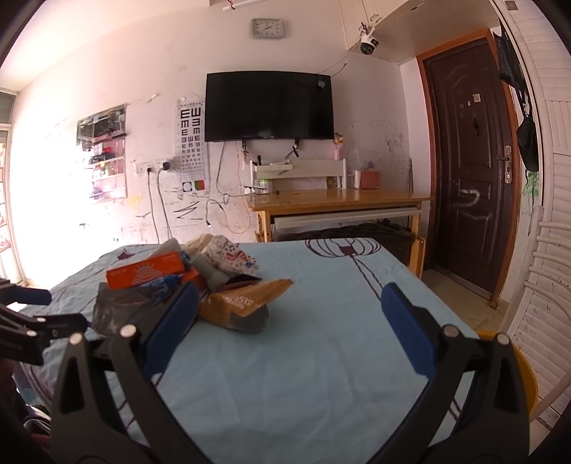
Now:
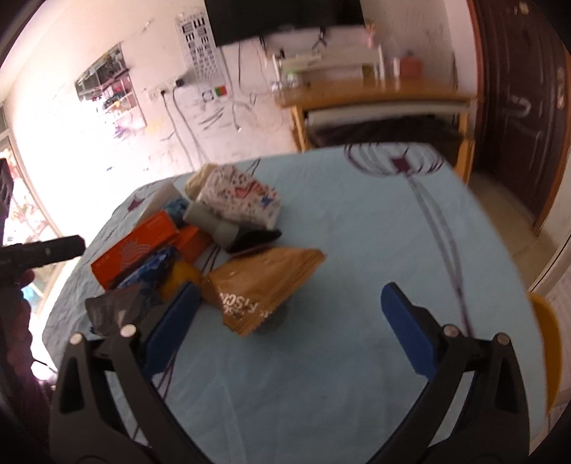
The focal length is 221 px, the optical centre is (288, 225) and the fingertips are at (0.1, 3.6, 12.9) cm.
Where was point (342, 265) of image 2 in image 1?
[301, 302]
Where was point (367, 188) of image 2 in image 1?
[321, 264]
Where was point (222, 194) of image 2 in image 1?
[219, 254]
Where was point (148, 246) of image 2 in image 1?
[161, 273]
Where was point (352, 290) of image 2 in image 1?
[310, 314]
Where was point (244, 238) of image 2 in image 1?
[236, 278]
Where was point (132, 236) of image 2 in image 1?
[149, 262]
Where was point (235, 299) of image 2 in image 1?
[238, 297]
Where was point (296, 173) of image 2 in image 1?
[268, 254]
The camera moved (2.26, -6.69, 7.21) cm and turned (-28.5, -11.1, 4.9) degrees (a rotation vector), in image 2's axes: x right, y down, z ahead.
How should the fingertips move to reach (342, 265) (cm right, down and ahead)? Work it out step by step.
Match in image 1: (301, 302)
Lens distortion: small
Without the rotation = (301, 302) rotated by (28.5, 11.1, -4.9) degrees = (346, 186)
Disparity in y = 186 - 265 = -79 px
Pixels from centre = 186 - 225 = -39 px
Depth = (focal length · move down - pixels from centre · move ahead) / disparity = (221 · (-6.69) - (-39) · 7.21) / (-79) = (-1478.49 - (-281.19)) / (-79) = -1197.3 / (-79) = 15.2 cm
Right of the camera ≈ 3.8 cm
Down from the camera ≈ 2.9 cm
From the fingertips = (right, down, depth) - fingertips = (3.8, 2.9, 15.2) - (0.1, 3.6, 12.9) = (3.7, -0.7, 2.3) cm
Between the fingers? no
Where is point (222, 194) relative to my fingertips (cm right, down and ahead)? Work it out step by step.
Match in image 1: (219, 254)
Lens distortion: small
Without the rotation = (219, 254) rotated by (28.5, 11.1, -4.9) degrees = (260, 145)
Disparity in y = 145 - 194 = -49 px
Pixels from centre = 145 - 225 = -80 px
Depth = (focal length · move down - pixels from centre · move ahead) / disparity = (221 · (-6.69) - (-80) · 7.21) / (-49) = (-1478.49 - (-576.8)) / (-49) = -901.69 / (-49) = 18.4 cm
Right of the camera ≈ -5.7 cm
Down from the camera ≈ -2.6 cm
From the fingertips = (right, down, depth) - fingertips = (-5.7, -2.6, 18.4) - (0.1, 3.6, 12.9) = (-5.8, -6.2, 5.5) cm
Between the fingers? no
